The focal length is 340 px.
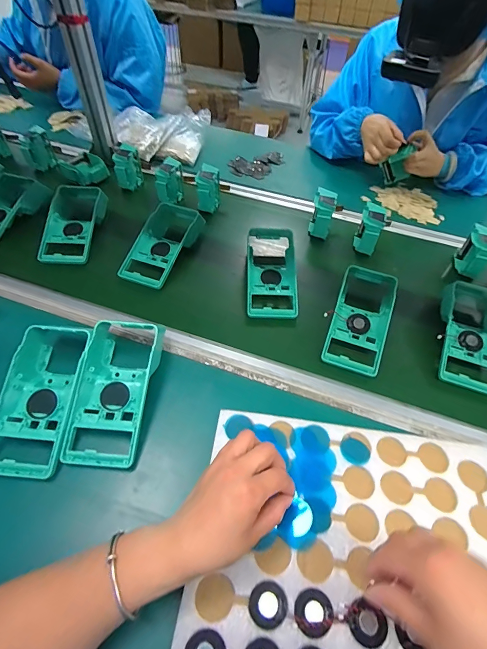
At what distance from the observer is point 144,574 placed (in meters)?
0.25

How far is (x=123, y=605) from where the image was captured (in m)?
0.25

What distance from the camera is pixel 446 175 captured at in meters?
0.83

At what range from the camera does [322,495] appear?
0.36m

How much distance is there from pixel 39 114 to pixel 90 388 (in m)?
1.17

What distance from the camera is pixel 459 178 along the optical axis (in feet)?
2.69

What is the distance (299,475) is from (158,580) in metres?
0.17

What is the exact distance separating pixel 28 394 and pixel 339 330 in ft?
1.39

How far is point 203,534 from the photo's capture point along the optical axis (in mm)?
261

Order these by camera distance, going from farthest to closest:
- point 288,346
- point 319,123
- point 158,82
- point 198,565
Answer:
point 158,82 > point 319,123 > point 288,346 > point 198,565

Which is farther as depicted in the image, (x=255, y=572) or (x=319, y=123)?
(x=319, y=123)

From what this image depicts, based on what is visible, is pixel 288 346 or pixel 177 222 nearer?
pixel 288 346

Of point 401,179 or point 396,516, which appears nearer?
point 396,516

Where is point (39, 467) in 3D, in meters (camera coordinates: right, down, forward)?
(-0.223, 0.158, 0.374)

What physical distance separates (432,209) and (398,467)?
641mm

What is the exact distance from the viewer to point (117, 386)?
0.42 meters

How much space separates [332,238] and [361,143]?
330 mm

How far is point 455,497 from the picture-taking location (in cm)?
36.1

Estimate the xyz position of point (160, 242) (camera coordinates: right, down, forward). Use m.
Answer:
(-0.150, -0.149, 0.620)

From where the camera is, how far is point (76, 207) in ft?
2.30

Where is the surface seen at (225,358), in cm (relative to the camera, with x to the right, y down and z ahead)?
(-2.5, 4.9, 47.9)

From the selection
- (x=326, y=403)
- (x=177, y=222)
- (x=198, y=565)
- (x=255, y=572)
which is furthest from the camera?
(x=177, y=222)

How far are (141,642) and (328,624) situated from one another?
0.547 ft
